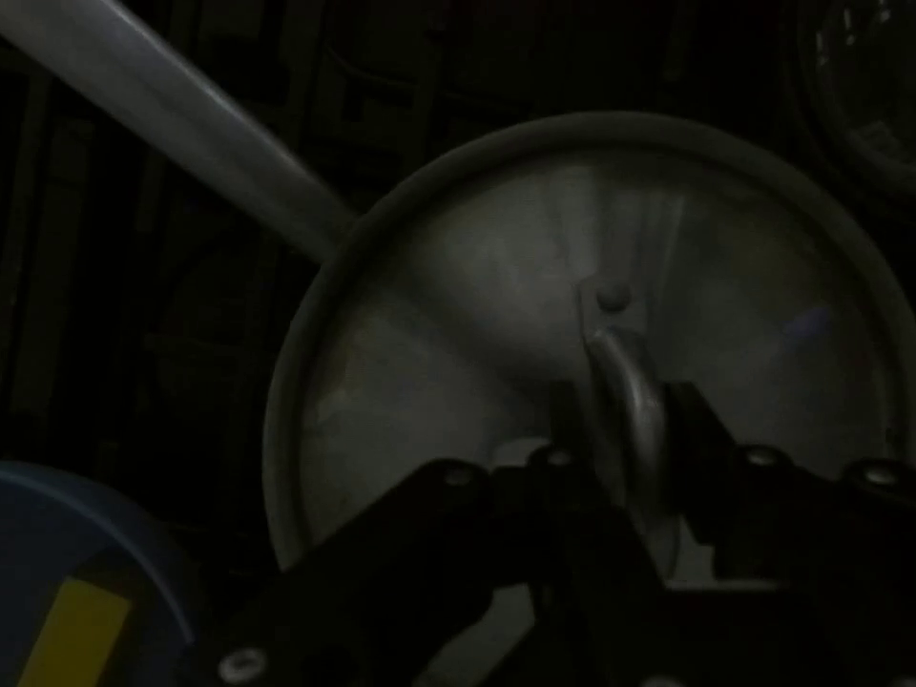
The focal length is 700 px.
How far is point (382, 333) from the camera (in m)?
0.194
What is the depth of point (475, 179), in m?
0.193
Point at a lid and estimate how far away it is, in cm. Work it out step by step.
Position in the image: (435, 335)
Opposite edges: (277, 362), (890, 272)
Size in the image = sqrt((890 - 277)**2 + (362 - 272)**2) = 620 px
True size ~ 17.0 cm
Depth = focal length * true size / size in the image = 700 * 17.0 / 620 = 19.2 cm
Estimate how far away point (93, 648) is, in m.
0.265
